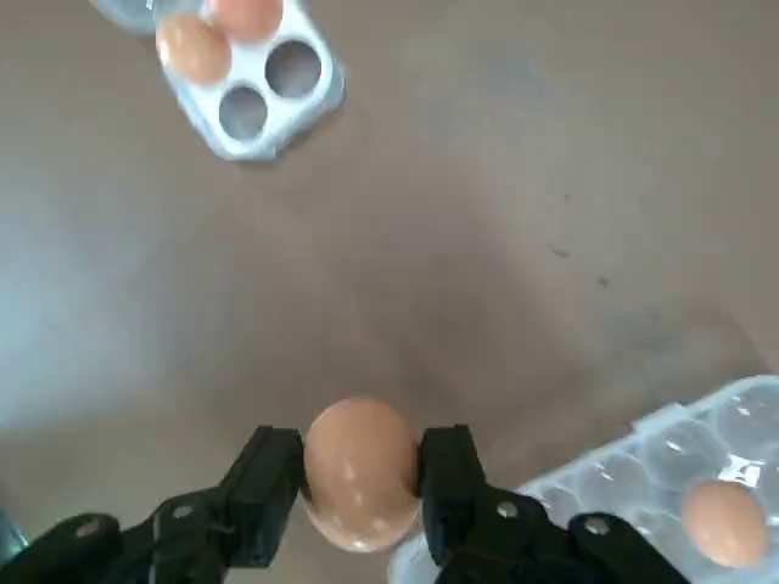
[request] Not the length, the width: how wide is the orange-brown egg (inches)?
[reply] 1.2 inches
